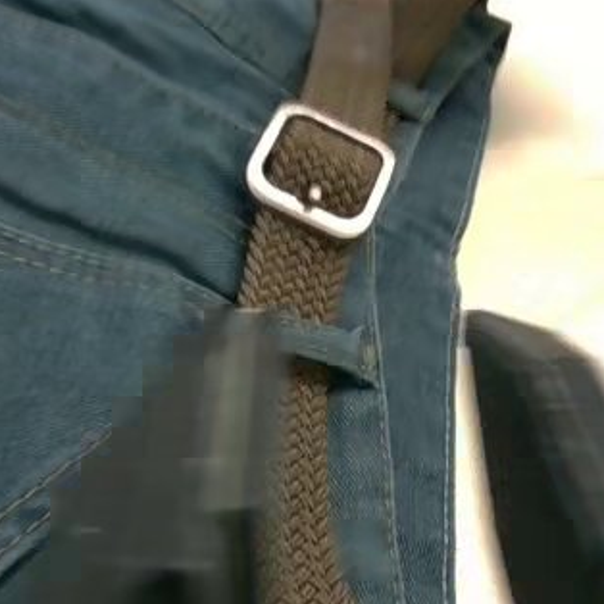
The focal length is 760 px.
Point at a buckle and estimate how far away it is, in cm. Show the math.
Position in the image: (347, 227)
Edge pixels: (258, 142), (381, 201)
Size in pixels = √((381 − 258)² + (201 − 142)²) = 136 px
True size ≈ 4.0 cm
Distance from the camera = focal length × true size ÷ size in pixels = 760 × 4.0 ÷ 136 = 22.4 cm
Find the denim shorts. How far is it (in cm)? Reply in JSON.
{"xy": [4, 64], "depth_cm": 20.6}
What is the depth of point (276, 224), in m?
0.211
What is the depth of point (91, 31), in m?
0.233
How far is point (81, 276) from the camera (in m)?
0.184
